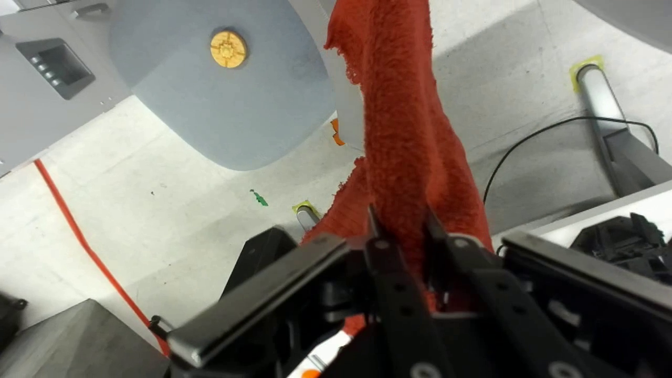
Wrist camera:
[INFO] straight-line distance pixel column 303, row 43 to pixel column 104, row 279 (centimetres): 176.5
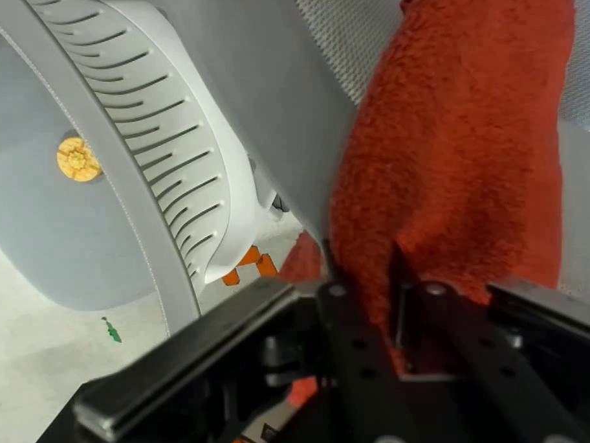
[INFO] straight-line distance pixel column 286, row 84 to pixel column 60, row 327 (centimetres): 151.6
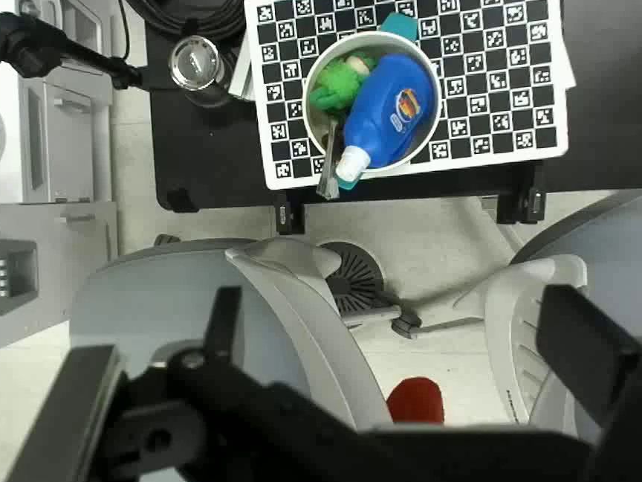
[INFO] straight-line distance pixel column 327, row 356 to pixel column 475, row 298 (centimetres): 39.3
